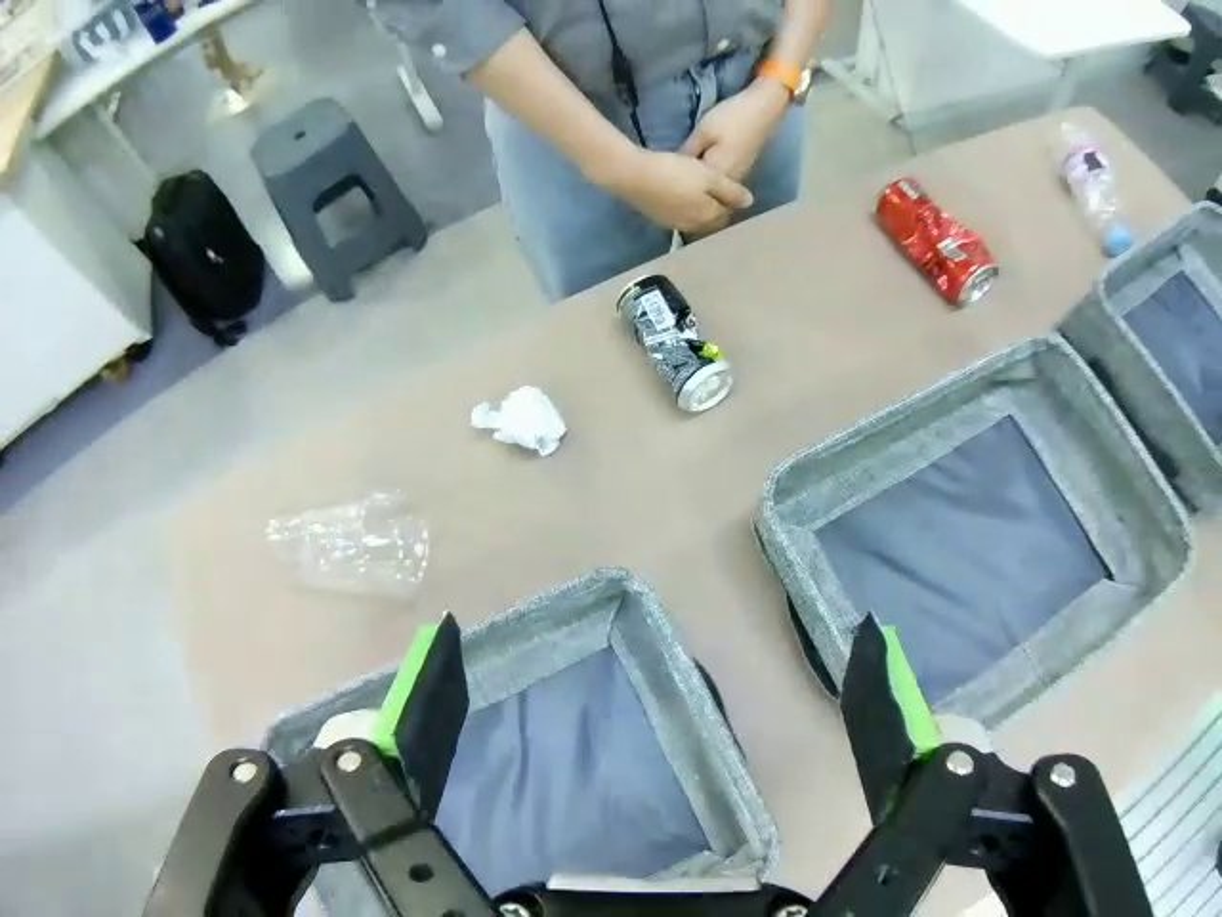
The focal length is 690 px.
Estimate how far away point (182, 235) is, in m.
1.449
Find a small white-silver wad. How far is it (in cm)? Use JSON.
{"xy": [522, 419], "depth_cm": 51.9}
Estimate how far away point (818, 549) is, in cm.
48.6
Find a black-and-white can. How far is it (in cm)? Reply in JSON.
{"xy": [674, 346], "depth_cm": 53.3}
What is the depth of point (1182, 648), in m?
0.422
